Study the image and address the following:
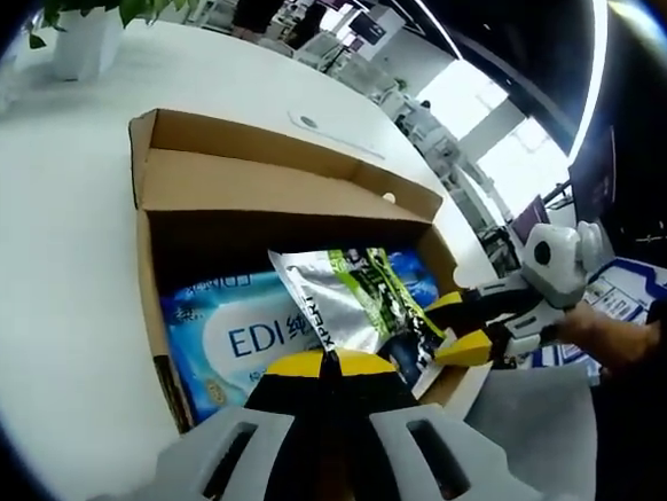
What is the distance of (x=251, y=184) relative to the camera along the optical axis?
17.2 centimetres

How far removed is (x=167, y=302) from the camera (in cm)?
11.5

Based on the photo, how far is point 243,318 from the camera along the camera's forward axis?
146 millimetres

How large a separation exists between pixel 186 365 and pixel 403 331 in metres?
0.151

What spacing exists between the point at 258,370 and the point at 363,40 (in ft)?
14.160

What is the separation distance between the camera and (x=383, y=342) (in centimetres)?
15.3

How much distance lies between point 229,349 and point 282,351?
36mm

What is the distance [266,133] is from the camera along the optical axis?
24.3 centimetres

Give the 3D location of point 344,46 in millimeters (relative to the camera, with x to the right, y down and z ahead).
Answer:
(173, -3065, 2698)

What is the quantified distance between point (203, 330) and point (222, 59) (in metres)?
0.617

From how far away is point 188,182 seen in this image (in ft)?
0.417

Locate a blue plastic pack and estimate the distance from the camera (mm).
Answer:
(232, 336), 136 mm

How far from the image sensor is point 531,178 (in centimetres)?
342.8

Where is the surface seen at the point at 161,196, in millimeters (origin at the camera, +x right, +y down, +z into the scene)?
(-85, -26, 96)

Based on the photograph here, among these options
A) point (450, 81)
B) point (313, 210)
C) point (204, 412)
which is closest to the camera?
point (204, 412)

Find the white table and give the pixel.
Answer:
(47, 255)

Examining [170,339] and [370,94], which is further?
[370,94]

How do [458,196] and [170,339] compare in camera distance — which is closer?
[170,339]

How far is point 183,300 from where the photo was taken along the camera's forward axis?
0.122 meters
